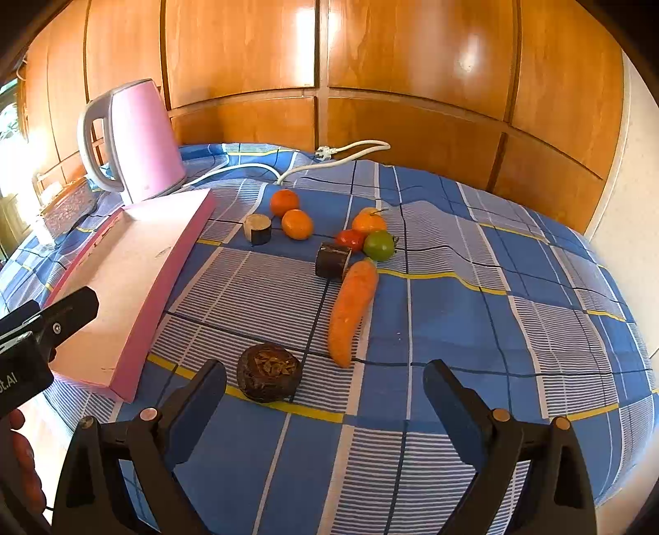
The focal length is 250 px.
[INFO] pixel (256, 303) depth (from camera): 22.1 cm
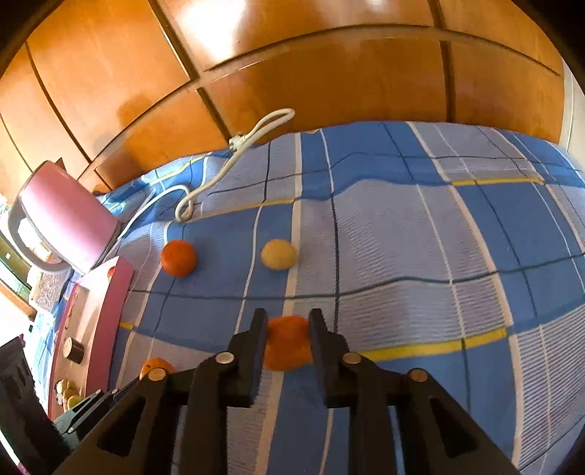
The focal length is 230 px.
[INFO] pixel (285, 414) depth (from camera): 11.8 cm
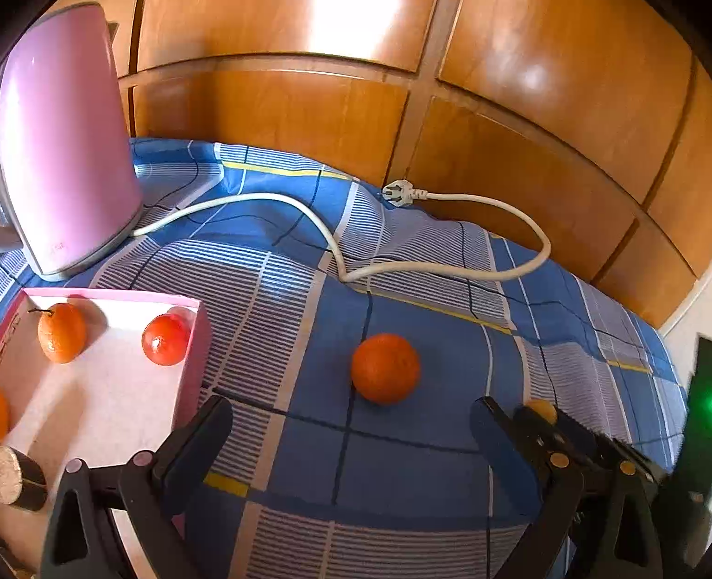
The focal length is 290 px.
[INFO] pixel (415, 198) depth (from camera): 31.2 cm
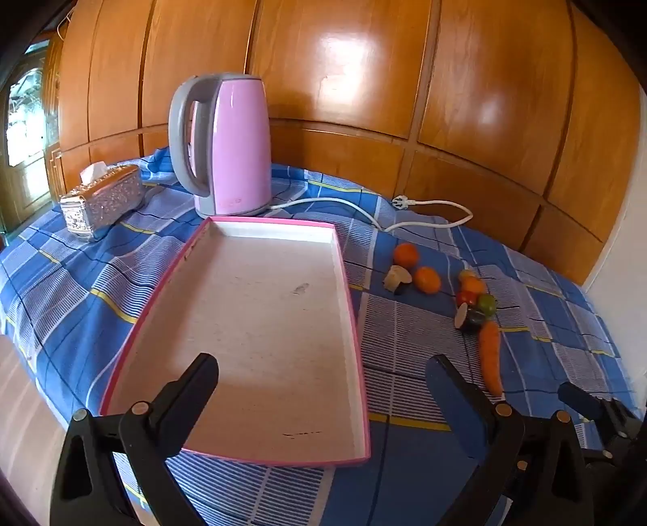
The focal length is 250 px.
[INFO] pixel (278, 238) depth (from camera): 35.1 cm
